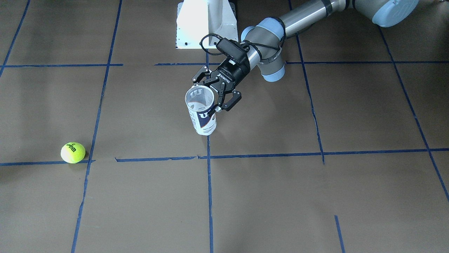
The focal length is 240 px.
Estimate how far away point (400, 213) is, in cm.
78.2
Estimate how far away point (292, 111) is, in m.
0.924
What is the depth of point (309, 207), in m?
0.780
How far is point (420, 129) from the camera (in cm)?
91.7
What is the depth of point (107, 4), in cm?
110.7
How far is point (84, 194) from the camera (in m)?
0.767
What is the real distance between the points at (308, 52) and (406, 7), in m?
0.384
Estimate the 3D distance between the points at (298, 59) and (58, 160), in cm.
97.5
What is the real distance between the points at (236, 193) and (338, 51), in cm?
76.6
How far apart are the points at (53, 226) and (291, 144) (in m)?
0.803
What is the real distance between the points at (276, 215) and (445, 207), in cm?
56.7
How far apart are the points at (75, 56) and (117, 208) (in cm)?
64.6
